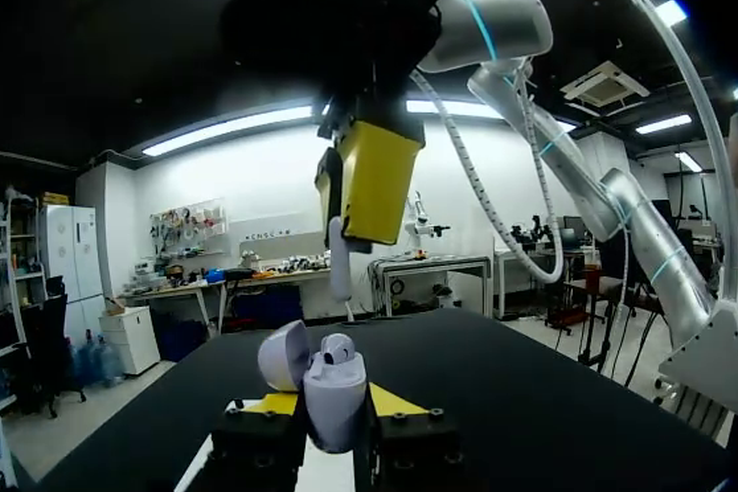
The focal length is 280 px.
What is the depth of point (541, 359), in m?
0.341
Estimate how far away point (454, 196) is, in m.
2.987
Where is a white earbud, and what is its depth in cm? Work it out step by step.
Pixel: (336, 345)
Edges: (320, 352), (354, 344)
Apparent size = √((354 − 320)² + (352 − 344)²) = 35 px
Real size ≈ 1.4 cm
Distance from the camera = focal length × real size / apparent size = 280 × 1.4 / 35 = 11.2 cm
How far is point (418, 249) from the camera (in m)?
2.728
